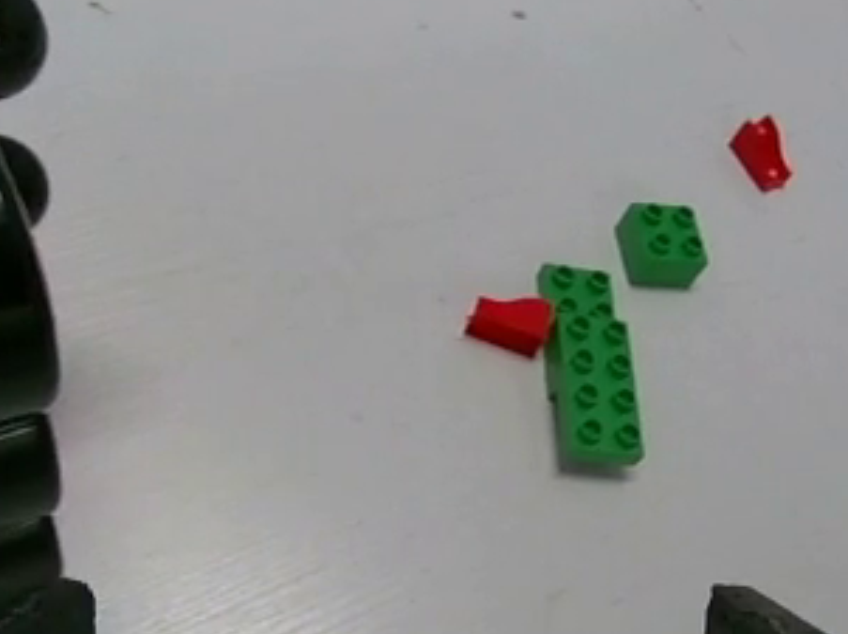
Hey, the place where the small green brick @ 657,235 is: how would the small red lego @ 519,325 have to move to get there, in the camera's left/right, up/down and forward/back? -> Right 6.4cm, then up 4.5cm, then forward 3.4cm
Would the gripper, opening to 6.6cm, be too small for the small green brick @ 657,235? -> No
